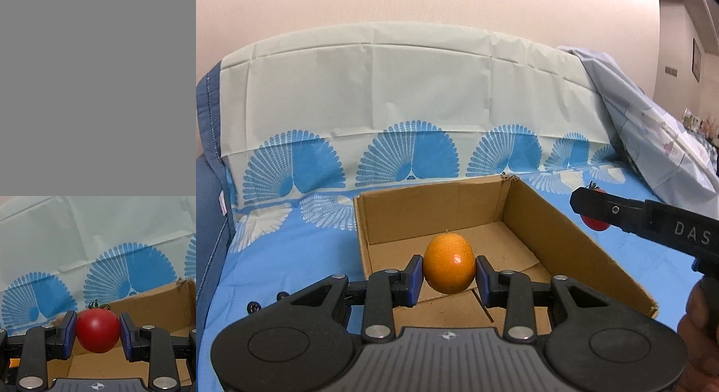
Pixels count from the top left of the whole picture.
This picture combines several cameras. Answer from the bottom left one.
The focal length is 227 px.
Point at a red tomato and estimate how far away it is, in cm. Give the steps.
Location: (97, 331)
Edge pixels: (84, 310), (112, 348)
Size in the image = sqrt((112 - 84)^2 + (348 - 310)^2) = 47 px
Actual size: about 2.9 cm
Distance from the camera = focal length * actual size / size in the image = 227 * 2.9 / 47 = 14.0 cm
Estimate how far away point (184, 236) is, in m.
0.601
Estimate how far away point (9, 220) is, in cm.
68.4
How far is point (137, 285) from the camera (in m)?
0.640
